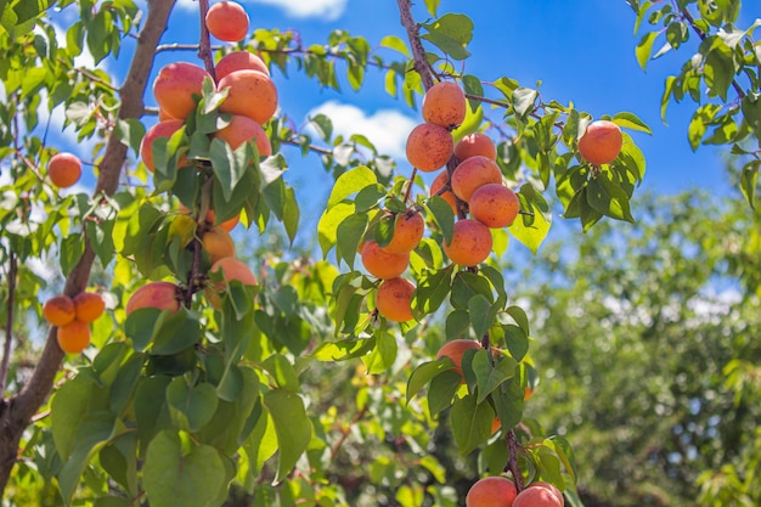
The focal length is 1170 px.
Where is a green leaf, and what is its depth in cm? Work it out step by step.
Position in the image: (288, 428)
Opposite edges: (285, 390), (289, 472)
Size in the image = √((289 − 285)² + (472 − 390)²) = 82 px
Physical size ≈ 6.4 cm
Distance = focal length × physical size / size in the image = 1170 × 6.4 / 82 = 91.3 cm
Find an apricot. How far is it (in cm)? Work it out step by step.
Position in the image: (249, 95)
Opposite edges: (219, 80), (276, 108)
Size in the image = √((276 − 219)² + (108 − 80)²) = 64 px
Physical size ≈ 5.1 cm
Distance = focal length × physical size / size in the image = 1170 × 5.1 / 64 = 93.2 cm
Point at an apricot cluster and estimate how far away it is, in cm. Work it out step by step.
Position in the image: (73, 319)
Opposite edges: (61, 349), (84, 292)
Size in the image = √((84 − 61)² + (349 − 292)²) = 61 px
Physical size ≈ 8.4 cm
Distance = focal length × physical size / size in the image = 1170 × 8.4 / 61 = 161.1 cm
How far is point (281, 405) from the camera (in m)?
0.92
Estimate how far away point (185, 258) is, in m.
0.93
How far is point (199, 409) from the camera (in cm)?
82.3
